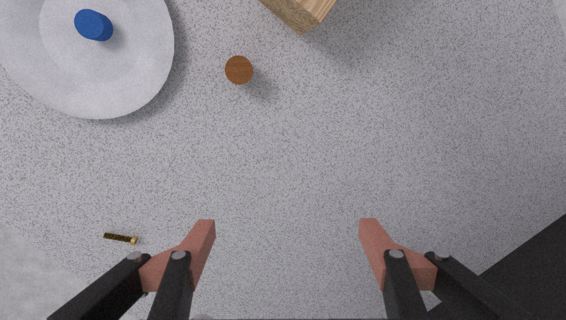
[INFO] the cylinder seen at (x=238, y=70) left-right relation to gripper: left
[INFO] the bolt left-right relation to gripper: left
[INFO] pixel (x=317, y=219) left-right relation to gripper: right
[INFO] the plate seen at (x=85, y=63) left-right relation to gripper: left
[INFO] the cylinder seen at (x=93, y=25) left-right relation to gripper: left
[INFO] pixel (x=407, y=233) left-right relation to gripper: right
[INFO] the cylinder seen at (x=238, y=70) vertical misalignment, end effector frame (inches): 2.3 up
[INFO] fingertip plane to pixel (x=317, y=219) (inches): 10.1
